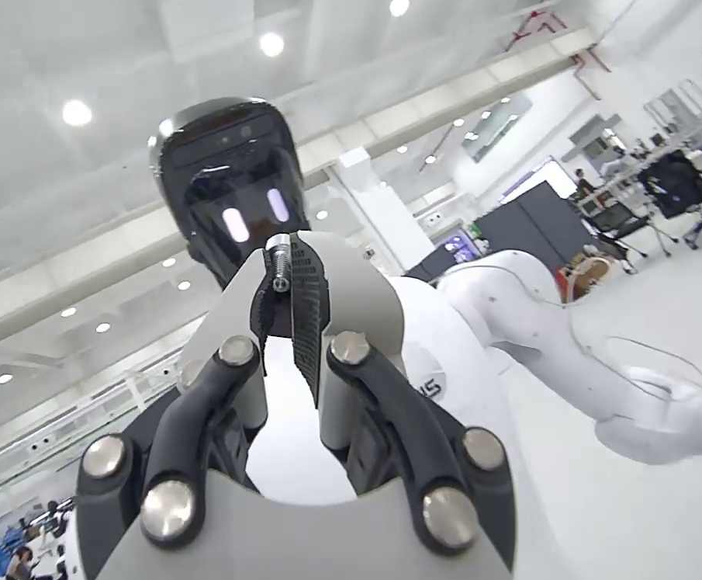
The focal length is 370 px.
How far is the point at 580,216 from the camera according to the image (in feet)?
12.74

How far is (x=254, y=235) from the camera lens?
0.39 m

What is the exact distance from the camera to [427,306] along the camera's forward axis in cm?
39.1

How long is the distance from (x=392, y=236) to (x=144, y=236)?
3355mm

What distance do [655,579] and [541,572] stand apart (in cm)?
137.8

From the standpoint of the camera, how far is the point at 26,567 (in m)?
3.87

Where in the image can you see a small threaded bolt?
(279, 261)

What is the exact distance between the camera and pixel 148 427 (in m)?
0.08

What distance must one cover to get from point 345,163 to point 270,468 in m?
5.49

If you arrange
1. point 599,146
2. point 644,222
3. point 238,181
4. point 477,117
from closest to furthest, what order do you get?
point 238,181
point 644,222
point 599,146
point 477,117

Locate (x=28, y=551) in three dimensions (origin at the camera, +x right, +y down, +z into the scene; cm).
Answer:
(-367.2, 302.0, 393.3)

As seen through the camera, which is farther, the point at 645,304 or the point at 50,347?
the point at 50,347

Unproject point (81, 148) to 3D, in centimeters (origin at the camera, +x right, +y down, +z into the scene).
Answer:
(-295.4, -151.9, 364.9)

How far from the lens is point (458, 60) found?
5.85m

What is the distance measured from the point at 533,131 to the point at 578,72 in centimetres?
143.4

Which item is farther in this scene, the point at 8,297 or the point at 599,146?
the point at 599,146

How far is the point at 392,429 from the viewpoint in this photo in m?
0.07

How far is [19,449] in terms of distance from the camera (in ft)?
17.31
